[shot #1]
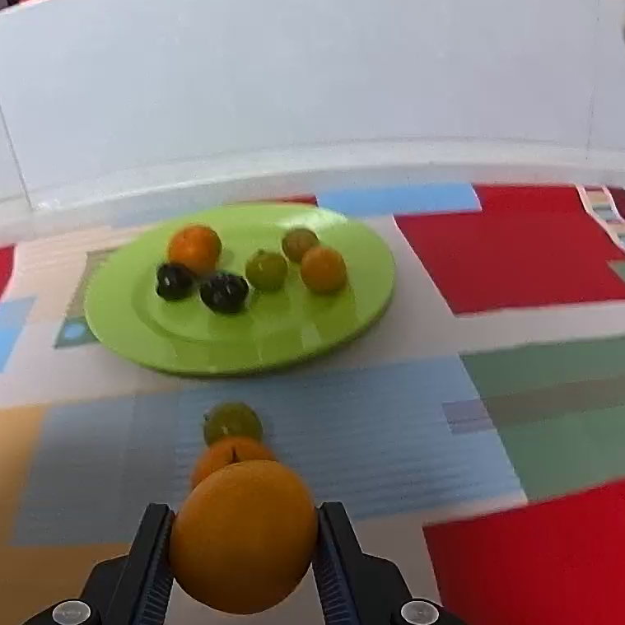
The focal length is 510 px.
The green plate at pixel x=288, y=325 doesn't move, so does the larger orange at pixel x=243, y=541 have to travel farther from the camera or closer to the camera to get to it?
farther
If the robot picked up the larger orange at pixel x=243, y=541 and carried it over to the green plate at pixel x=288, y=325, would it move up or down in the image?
up
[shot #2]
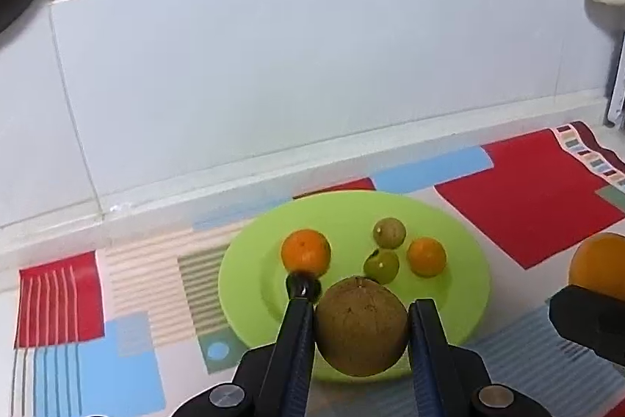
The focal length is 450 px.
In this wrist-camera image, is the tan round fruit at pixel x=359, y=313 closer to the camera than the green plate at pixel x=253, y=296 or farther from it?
closer
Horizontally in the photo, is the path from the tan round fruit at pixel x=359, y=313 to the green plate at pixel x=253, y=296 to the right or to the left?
left
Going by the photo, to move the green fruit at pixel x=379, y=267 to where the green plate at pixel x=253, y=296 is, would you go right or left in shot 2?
left
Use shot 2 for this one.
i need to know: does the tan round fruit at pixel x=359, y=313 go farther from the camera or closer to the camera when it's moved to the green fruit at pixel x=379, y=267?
farther
